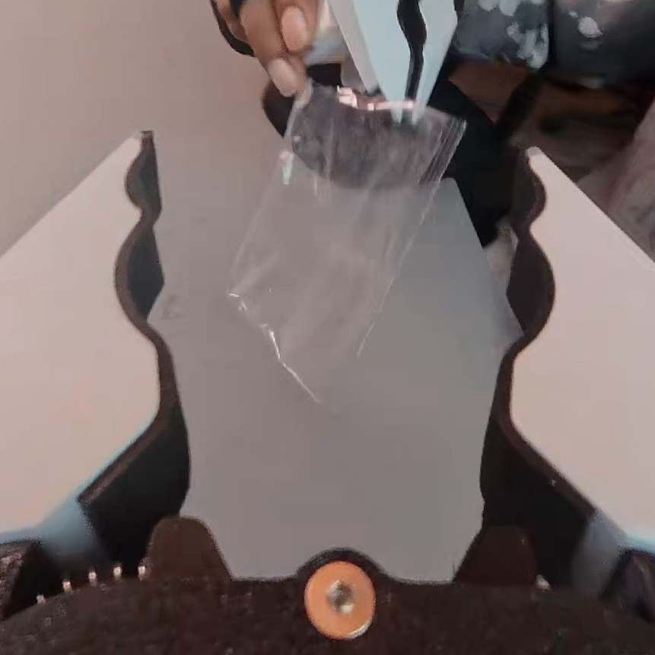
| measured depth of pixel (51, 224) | 10.3 cm |
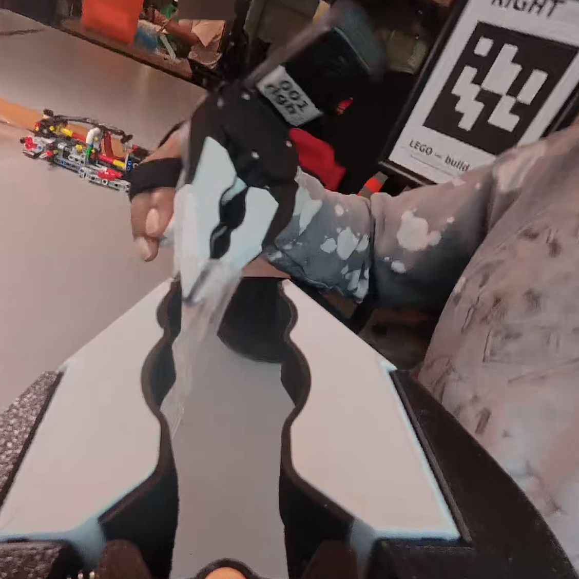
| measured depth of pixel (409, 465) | 7.3 cm |
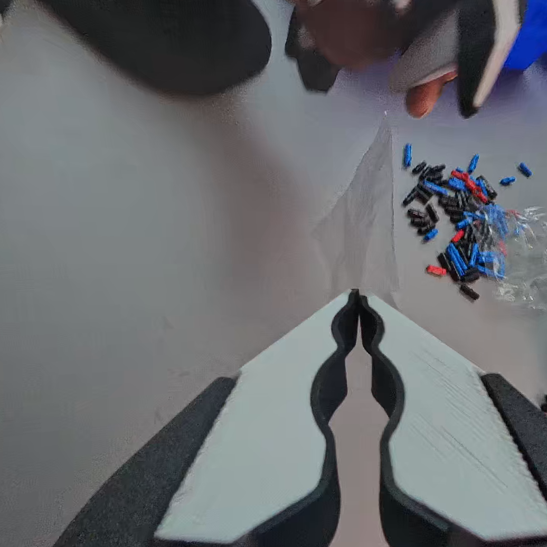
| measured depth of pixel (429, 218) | 33.0 cm |
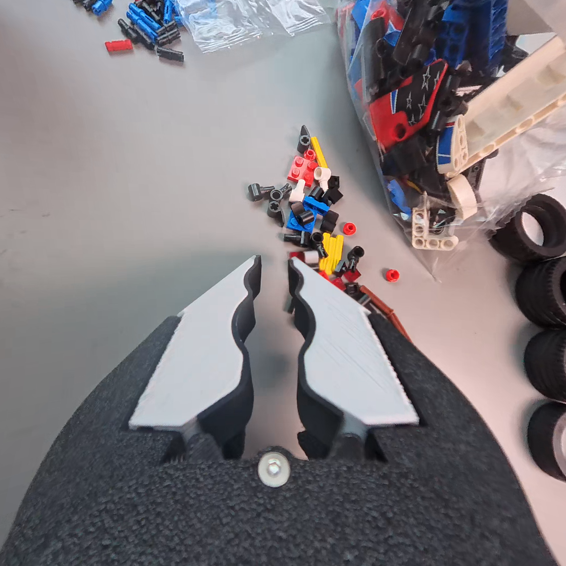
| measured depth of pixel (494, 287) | 18.7 cm |
